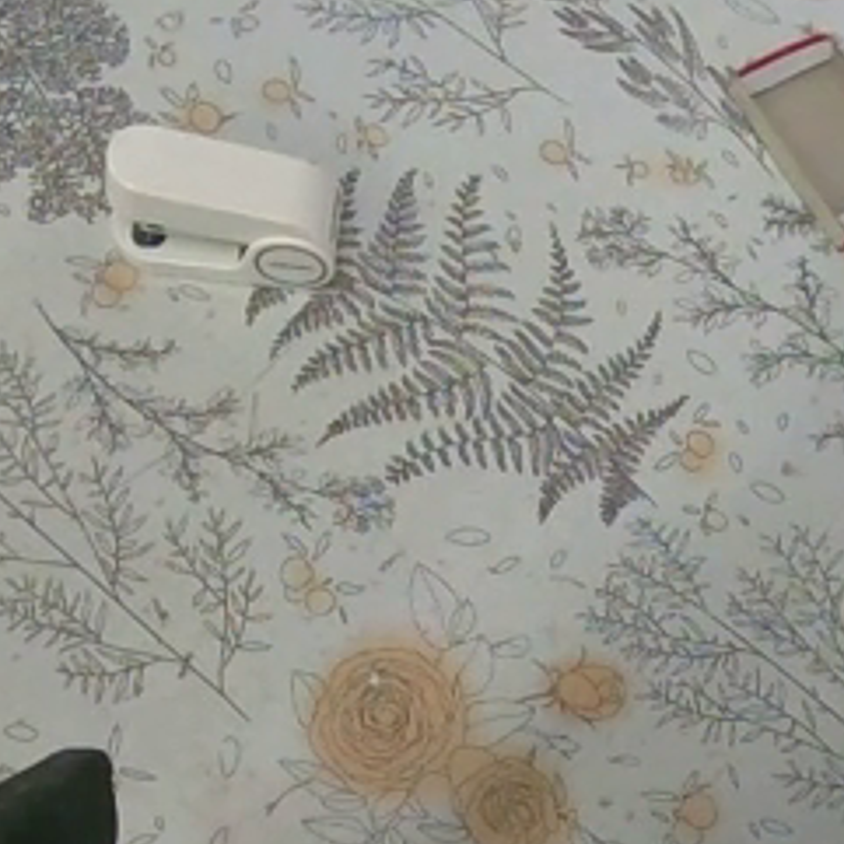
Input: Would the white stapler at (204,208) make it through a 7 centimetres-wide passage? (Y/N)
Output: Y
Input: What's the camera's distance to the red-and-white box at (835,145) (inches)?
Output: 17.4 inches
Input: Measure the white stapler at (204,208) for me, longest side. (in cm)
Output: 6.2 centimetres
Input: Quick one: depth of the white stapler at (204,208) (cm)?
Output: 37.3 centimetres
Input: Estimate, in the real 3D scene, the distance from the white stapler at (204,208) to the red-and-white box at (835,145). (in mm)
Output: 205 millimetres
